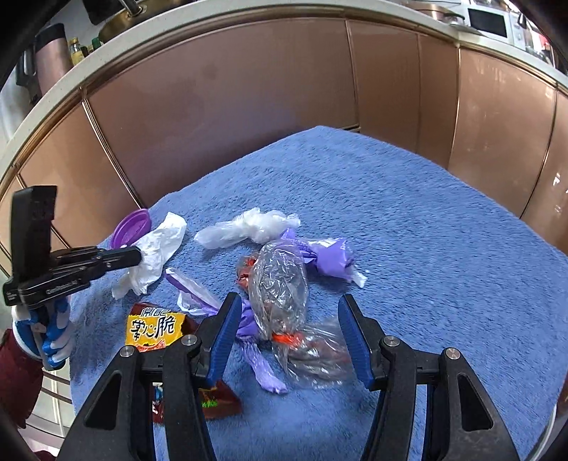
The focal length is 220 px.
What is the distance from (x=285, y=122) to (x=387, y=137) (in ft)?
1.14

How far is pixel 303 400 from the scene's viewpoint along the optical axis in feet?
0.40

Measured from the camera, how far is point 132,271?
0.650 feet

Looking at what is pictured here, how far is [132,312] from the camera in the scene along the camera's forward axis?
136mm

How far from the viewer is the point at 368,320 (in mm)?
91

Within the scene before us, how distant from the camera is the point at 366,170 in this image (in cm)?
27.9

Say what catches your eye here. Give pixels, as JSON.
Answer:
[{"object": "clear plastic wrapper", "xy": [280, 284]}]

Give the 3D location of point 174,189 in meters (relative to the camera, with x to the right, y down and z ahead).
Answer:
(-0.247, -0.113, 0.423)

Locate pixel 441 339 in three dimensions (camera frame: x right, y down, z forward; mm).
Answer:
(115, 74, 123)

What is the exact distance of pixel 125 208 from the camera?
0.39 metres

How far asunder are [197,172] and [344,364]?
0.44 meters

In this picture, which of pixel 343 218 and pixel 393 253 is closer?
pixel 393 253

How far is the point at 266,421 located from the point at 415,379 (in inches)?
4.46

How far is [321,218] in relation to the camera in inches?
9.17

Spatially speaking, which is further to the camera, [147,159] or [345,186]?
[147,159]

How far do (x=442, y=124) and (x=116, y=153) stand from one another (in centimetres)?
104.8

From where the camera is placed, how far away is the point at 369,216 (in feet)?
0.73

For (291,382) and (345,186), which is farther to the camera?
(345,186)
